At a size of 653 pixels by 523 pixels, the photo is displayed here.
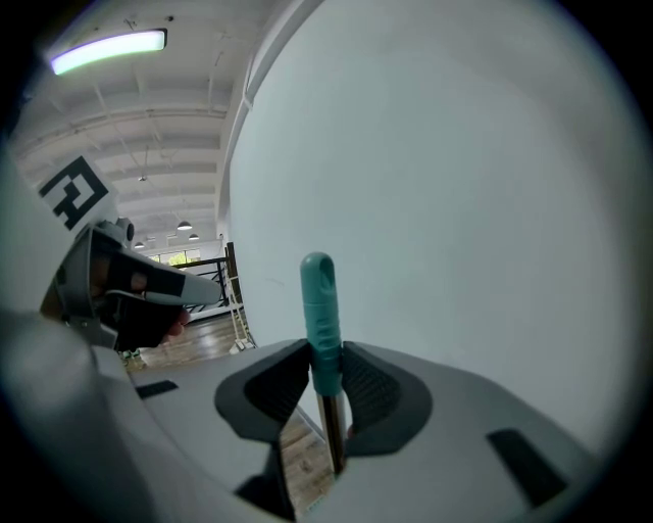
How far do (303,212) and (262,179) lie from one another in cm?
39.4

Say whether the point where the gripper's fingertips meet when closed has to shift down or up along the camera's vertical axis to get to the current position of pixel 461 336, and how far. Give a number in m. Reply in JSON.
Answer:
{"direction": "down", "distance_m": 0.039}

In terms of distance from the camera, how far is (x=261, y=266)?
2.448ft

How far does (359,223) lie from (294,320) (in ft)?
1.37

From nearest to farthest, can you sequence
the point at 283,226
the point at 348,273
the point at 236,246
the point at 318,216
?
1. the point at 348,273
2. the point at 318,216
3. the point at 283,226
4. the point at 236,246

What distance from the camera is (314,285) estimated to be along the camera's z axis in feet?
0.32

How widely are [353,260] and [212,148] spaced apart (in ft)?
14.50

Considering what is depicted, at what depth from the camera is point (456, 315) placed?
5.87 inches

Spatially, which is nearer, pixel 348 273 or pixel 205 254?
pixel 348 273

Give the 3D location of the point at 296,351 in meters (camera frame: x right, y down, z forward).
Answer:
(-0.019, 0.055, 0.085)

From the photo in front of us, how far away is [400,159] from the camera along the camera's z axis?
0.579ft

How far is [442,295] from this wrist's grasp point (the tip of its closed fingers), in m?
0.16

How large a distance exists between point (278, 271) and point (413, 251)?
0.49m

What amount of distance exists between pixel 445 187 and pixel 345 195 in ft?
0.54

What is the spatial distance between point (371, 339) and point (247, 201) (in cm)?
98.4

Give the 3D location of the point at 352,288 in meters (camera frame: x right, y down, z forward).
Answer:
(0.047, 0.050, 0.283)

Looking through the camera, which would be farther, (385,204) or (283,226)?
(283,226)

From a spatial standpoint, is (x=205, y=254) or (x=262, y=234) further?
(x=205, y=254)

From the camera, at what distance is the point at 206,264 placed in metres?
2.51

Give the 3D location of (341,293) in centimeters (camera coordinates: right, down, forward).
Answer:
(2.8, 6.5, 30.9)

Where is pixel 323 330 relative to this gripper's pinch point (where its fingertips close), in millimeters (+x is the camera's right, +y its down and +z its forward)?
(5, -8, -9)

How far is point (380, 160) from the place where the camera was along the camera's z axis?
200mm

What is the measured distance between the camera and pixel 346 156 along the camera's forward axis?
0.811 ft

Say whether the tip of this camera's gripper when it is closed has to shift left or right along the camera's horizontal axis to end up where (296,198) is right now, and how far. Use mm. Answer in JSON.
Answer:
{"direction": "left", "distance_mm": 77}

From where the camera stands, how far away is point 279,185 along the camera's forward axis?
47.7 centimetres

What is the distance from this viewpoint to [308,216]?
36.4 centimetres

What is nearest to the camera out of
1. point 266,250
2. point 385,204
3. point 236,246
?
point 385,204
